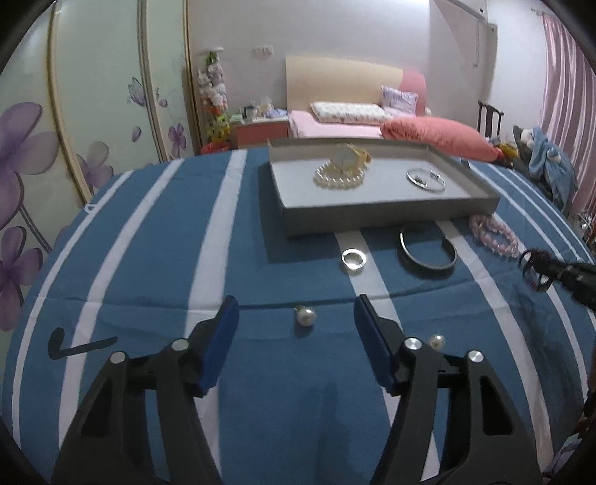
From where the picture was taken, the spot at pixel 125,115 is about 782mm away.
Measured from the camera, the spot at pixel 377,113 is 1613mm away.
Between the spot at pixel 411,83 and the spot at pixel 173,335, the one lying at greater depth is the spot at pixel 411,83.
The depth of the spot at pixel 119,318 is 146mm.
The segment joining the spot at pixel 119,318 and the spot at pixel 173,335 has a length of 63mm.
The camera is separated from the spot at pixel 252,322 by 154mm.
